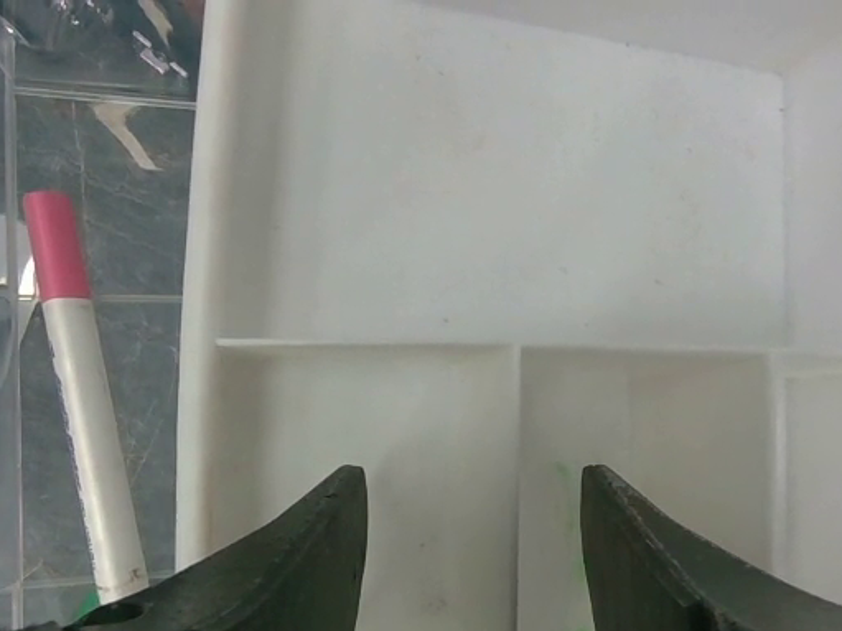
Depth of the pink marker at [60, 262] from the viewer? Reply in plain English.
Answer: Its depth is about 0.197m.
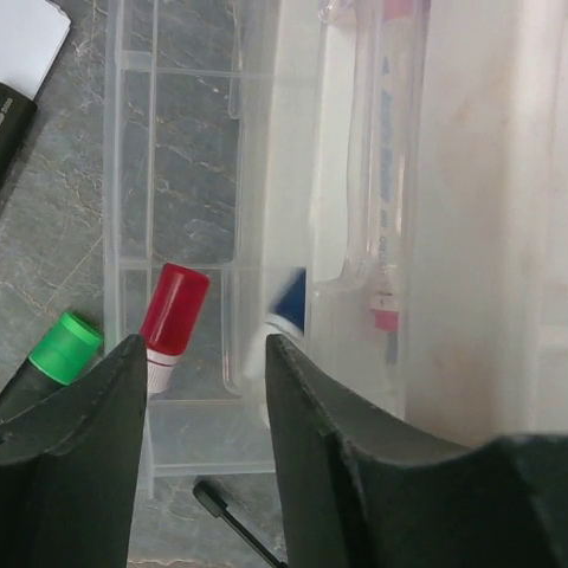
Depth of the green marker at [62, 354] from the viewer? Reply in plain English.
Answer: Its depth is about 0.275m.
